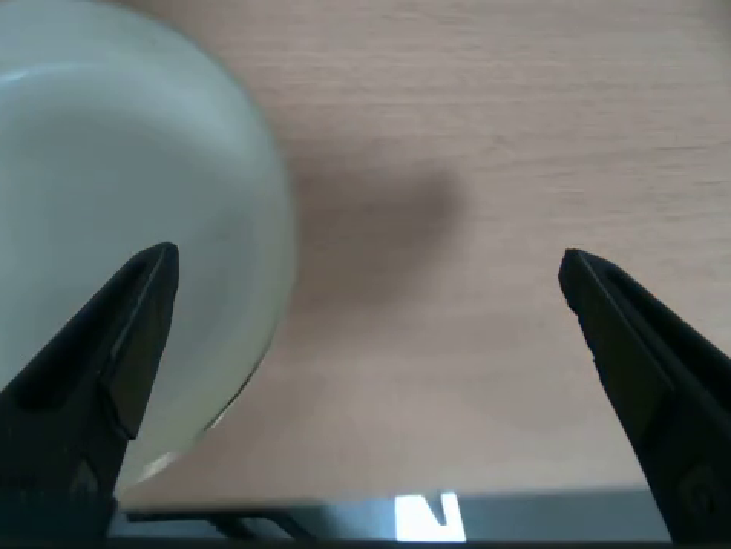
In this picture, how far from the camera is the small bowl seen at x=17, y=305?
(A) 0.08 meters (B) 0.33 meters (C) 0.66 meters (D) 0.16 meters
(D)
What's the camera's distance to the point at x=443, y=213?
(A) 0.73 meters (B) 0.19 meters (C) 0.09 meters (D) 0.37 meters
(B)
Report the depth value at the point at x=337, y=345.
(A) 0.18 meters (B) 0.65 meters (C) 0.34 meters
(A)
Compute the depth of the point at x=465, y=69 in camera coordinates.
(A) 0.04 meters (B) 0.19 meters (C) 0.40 meters (D) 0.09 meters
(B)
